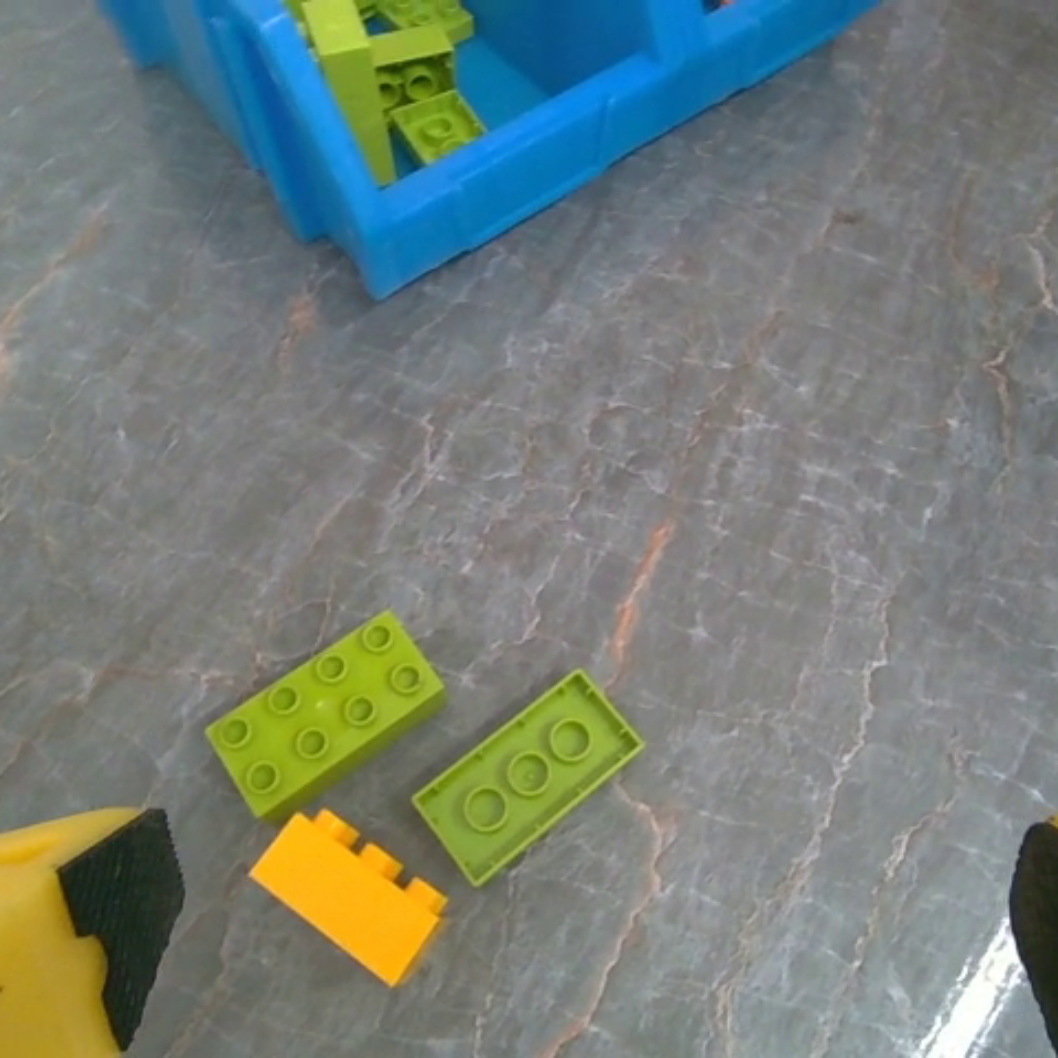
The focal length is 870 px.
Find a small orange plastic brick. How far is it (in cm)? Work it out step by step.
Position in the image: (349, 893)
Opposite edges: (279, 835), (422, 945)
Size in the image = √((422 − 279)² + (945 − 835)²) = 180 px
True size ≈ 4.7 cm
Distance = focal length × true size / size in the image = 870 × 4.7 / 180 = 22.7 cm
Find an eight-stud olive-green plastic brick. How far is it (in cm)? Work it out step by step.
Position in the image: (327, 710)
Opposite edges: (233, 779), (422, 654)
Size in the image = √((422 − 233)² + (779 − 654)²) = 227 px
True size ≈ 6.3 cm
Distance = focal length × true size / size in the image = 870 × 6.3 / 227 = 24.1 cm
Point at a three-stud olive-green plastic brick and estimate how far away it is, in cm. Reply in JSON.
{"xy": [527, 772], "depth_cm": 26.1}
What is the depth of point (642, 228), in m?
0.371
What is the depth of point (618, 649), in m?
0.289
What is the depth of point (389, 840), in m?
0.258
